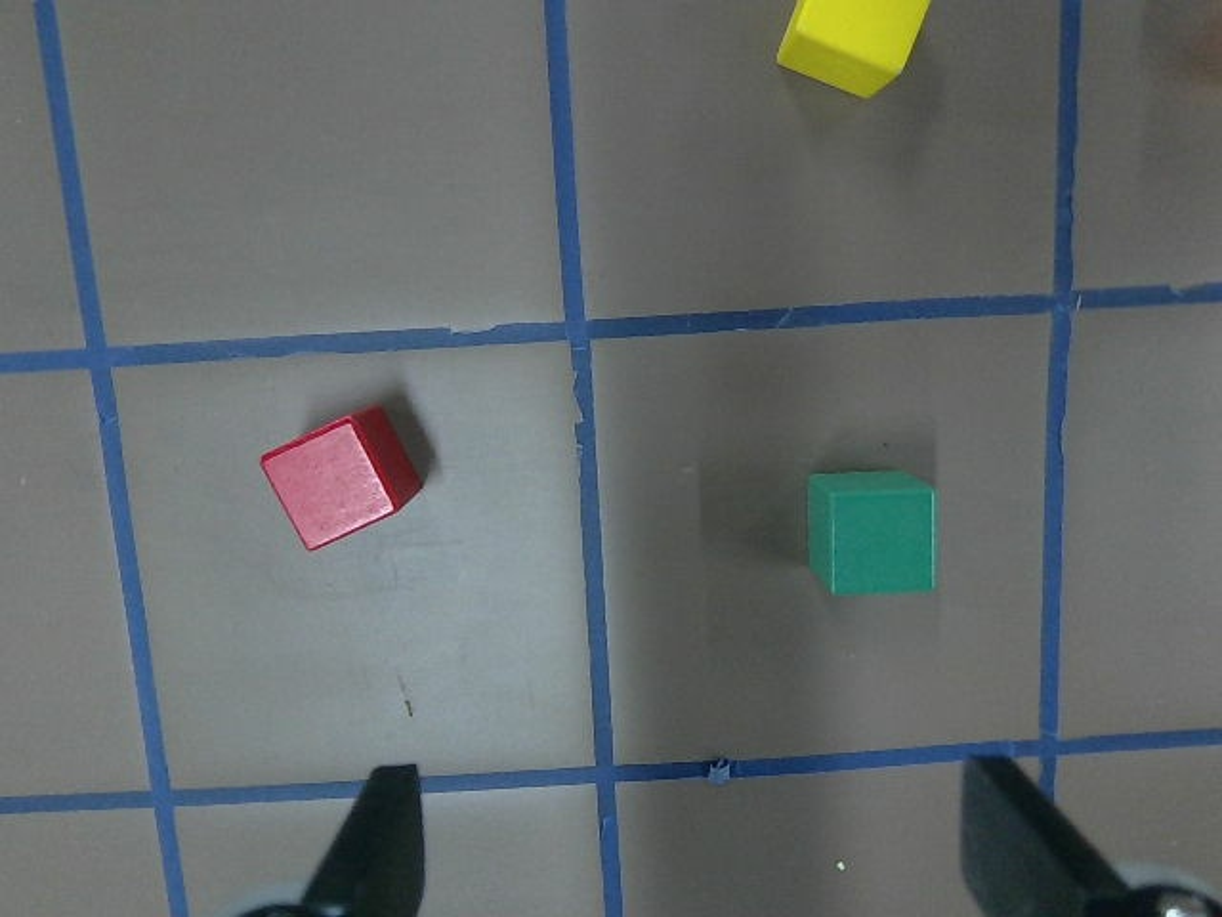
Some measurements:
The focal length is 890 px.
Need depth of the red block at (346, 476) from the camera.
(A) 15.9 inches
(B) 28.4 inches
A
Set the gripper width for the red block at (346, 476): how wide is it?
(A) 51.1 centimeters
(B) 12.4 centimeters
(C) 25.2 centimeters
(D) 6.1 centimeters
D
